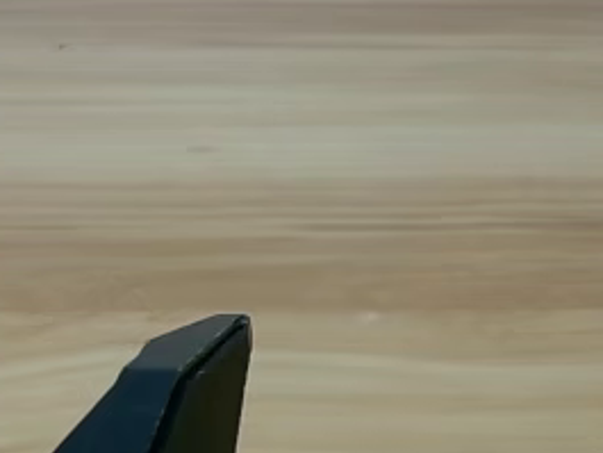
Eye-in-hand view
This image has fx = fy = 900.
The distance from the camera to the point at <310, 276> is 25.1 cm.
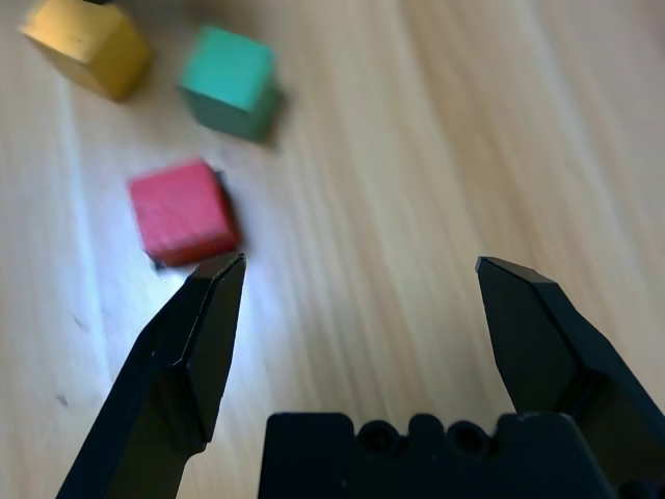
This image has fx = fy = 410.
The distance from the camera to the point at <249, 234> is 23.8 cm.
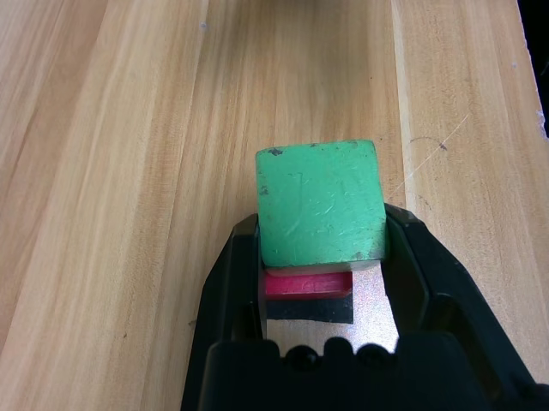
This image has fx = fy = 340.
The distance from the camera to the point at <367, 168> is 11.5 cm.
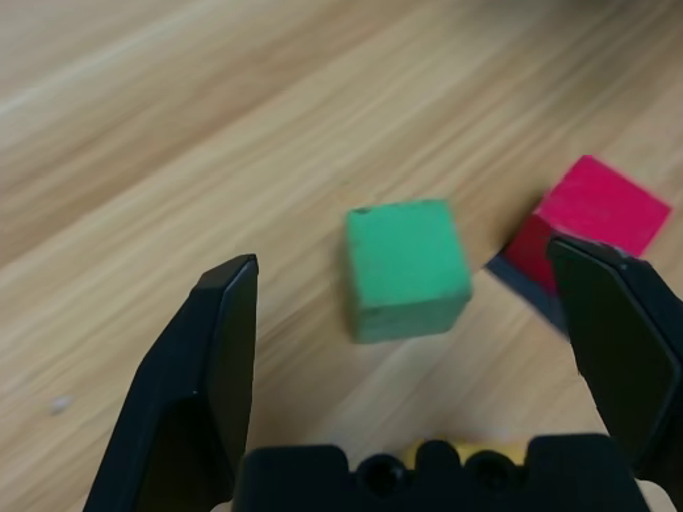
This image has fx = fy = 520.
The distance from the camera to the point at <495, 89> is 27.9 cm.
